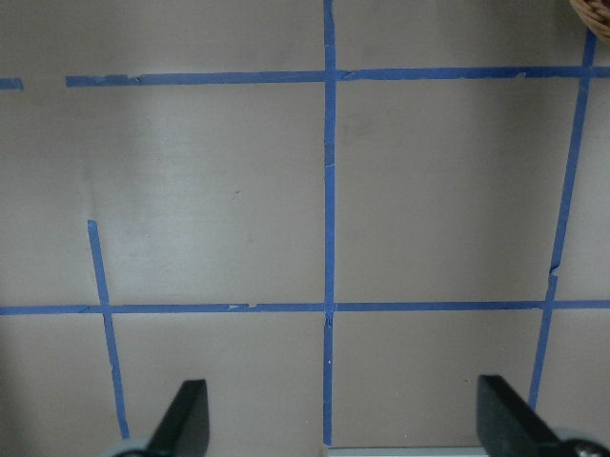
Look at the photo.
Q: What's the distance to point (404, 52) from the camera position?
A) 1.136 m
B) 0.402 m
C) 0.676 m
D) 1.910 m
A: B
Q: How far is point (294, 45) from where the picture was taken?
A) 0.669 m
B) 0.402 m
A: B
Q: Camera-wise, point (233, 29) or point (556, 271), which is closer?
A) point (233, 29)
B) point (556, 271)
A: A
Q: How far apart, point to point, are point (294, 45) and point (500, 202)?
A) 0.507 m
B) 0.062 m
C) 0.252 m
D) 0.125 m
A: C
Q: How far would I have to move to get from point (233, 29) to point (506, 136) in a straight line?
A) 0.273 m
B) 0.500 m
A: A
